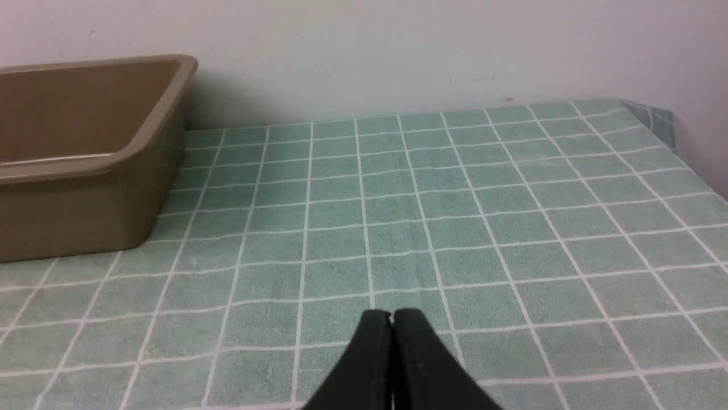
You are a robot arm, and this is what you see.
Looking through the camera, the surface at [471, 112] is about 58 centimetres away.
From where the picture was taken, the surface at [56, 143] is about 52 centimetres away.
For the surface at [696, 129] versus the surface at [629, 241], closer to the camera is the surface at [629, 241].
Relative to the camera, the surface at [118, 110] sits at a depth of 52 centimetres.
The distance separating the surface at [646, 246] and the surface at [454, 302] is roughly 15 centimetres.
